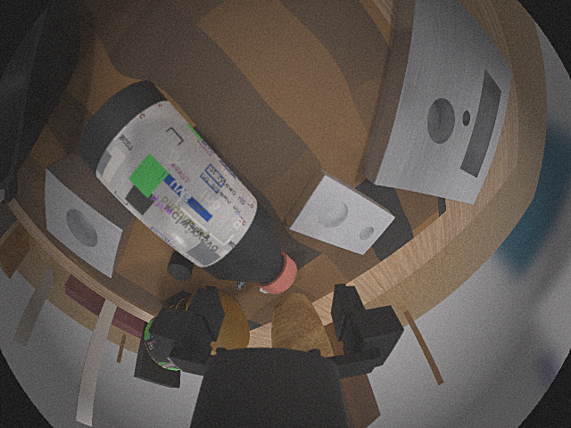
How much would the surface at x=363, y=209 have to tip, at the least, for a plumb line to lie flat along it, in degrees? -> approximately 90°
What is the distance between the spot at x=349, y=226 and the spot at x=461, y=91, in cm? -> approximately 14.1 cm
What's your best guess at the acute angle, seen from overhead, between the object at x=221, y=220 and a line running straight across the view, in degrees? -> approximately 56°
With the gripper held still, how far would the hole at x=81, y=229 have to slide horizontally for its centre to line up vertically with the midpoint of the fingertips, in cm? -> approximately 14.6 cm
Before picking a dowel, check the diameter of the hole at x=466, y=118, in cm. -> approximately 1.3 cm
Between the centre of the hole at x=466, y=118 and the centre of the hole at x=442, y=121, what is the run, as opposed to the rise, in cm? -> approximately 3.5 cm
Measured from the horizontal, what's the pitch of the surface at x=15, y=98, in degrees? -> approximately 51°
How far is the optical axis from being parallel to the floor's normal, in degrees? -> approximately 35°
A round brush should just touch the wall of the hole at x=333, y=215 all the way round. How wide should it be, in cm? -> approximately 2.2 cm
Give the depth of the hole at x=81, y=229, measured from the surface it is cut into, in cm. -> approximately 0.9 cm
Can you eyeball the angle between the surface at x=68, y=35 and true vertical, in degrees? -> approximately 33°
